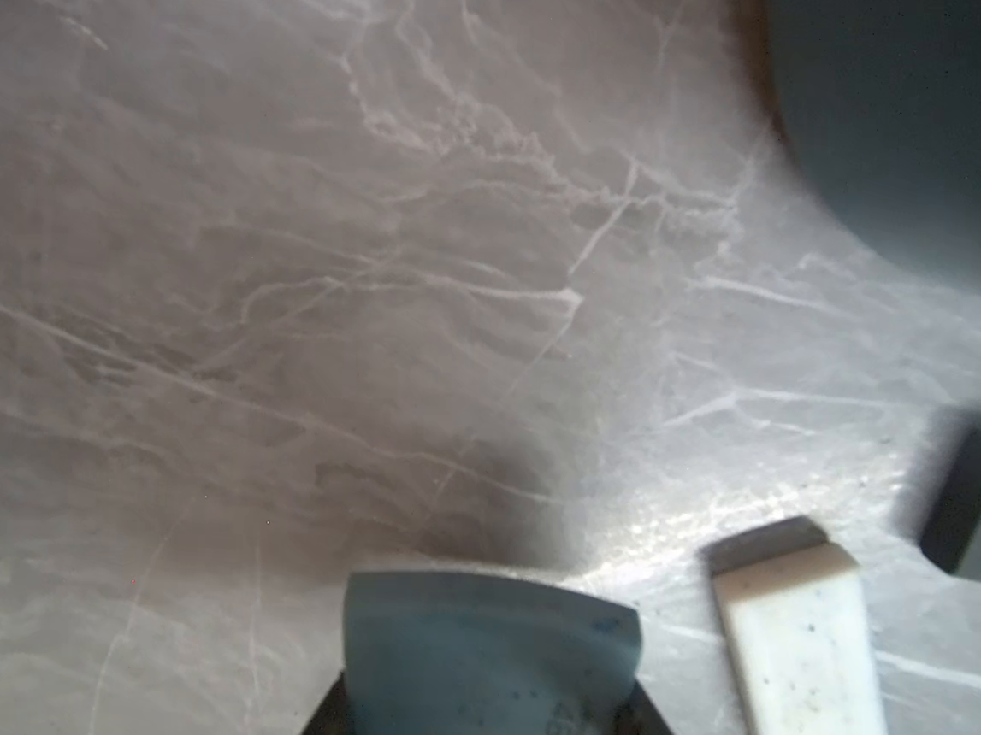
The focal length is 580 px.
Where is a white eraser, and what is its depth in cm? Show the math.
Position in the image: (788, 602)
Endpoints: (739, 685), (871, 652)
Size in the image = sqrt((871 - 739)^2 + (685 - 652)^2) = 136 px
Physical size: about 2.5 cm
Distance from the camera = focal length * physical size / size in the image = 580 * 2.5 / 136 = 10.7 cm
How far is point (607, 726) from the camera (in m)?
0.087
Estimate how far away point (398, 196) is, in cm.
9.6
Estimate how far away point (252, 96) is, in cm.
9.3
